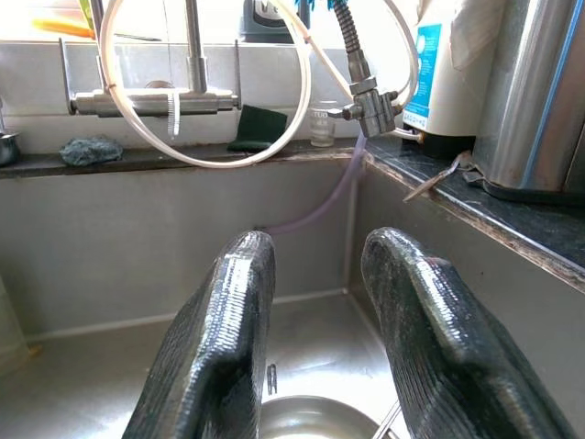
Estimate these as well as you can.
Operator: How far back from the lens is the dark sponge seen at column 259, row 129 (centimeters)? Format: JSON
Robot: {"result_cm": 50.0}
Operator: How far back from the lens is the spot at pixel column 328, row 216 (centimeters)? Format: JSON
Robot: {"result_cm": 52.2}
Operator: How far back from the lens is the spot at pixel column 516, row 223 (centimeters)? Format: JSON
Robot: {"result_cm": 28.4}
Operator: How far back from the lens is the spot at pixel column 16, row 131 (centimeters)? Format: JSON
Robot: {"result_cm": 43.5}
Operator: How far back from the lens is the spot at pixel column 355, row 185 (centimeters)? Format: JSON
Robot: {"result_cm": 50.6}
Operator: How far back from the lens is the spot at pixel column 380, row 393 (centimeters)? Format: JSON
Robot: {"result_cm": 40.8}
